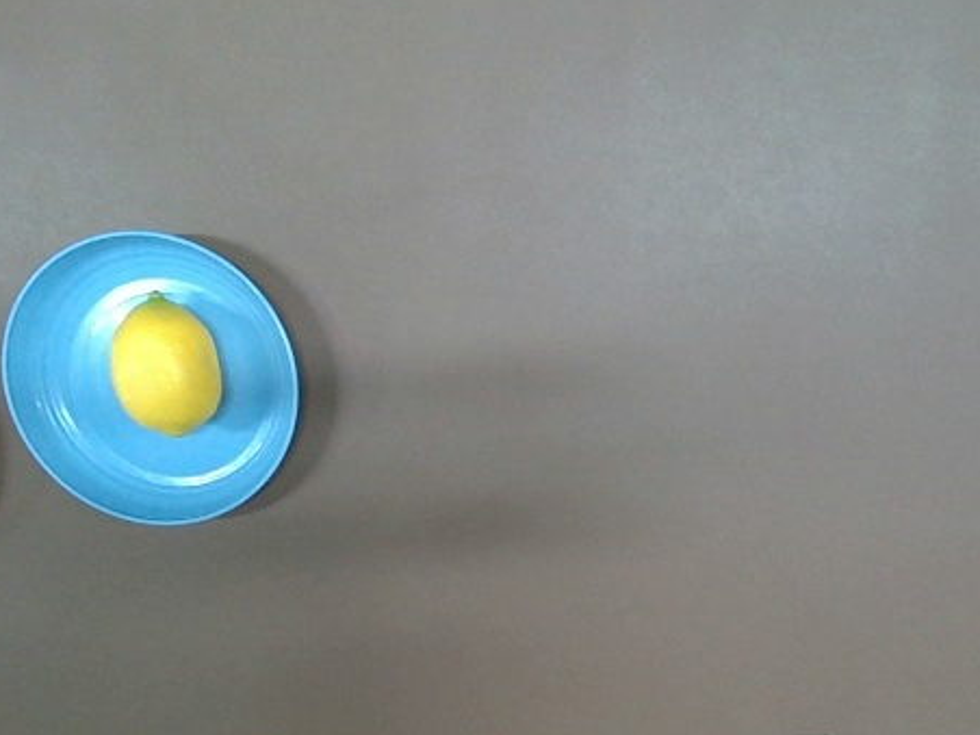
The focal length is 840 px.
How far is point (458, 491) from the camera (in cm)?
59.1
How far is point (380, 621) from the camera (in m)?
0.61
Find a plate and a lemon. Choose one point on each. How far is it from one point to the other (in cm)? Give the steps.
Plate: at (57, 410), depth ~ 56.5 cm
Lemon: at (165, 367), depth ~ 51.5 cm
Difference in the image plane ~ 10.4 cm
Depth difference = 56.5 - 51.5 = 5.0 cm
Total distance = sqrt(difference in the image plane**2 + depth difference**2) = sqrt(10.4**2 + 5.0**2) = 11.5 cm
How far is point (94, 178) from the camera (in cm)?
54.9
